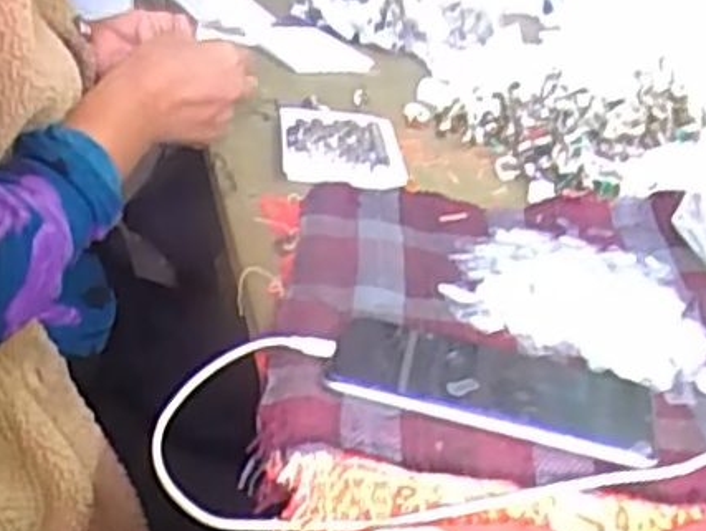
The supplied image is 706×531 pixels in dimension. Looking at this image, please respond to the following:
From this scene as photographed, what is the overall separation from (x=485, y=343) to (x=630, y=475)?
0.386ft

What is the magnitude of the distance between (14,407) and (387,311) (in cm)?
24.0

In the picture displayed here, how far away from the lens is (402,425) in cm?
48.3

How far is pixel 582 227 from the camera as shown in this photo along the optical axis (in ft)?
2.305

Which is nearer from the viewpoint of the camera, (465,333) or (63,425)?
(465,333)

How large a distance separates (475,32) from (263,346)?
2.107 ft

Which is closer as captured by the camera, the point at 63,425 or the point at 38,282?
the point at 38,282

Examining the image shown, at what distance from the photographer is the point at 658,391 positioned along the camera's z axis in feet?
1.779

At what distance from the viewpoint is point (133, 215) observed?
1720 mm

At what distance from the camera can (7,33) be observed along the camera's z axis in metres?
0.567

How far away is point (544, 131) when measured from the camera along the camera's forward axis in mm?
847

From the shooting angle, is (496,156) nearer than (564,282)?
No

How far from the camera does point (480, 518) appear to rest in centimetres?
44.1

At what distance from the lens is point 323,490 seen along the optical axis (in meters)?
0.444

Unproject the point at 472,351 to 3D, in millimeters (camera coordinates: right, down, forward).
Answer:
(63, 46, 544)

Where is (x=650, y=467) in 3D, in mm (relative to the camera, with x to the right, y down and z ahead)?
(138, 94, 478)

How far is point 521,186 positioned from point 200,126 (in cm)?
25.8

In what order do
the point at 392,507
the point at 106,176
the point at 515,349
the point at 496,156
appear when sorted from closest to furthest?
the point at 392,507 < the point at 515,349 < the point at 106,176 < the point at 496,156

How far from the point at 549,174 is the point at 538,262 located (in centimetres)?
17.4

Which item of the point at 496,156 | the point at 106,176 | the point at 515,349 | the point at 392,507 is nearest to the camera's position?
the point at 392,507

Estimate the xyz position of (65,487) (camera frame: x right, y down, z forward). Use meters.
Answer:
(-0.182, 0.140, 0.638)

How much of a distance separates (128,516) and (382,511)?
293mm

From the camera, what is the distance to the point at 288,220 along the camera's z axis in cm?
69.0
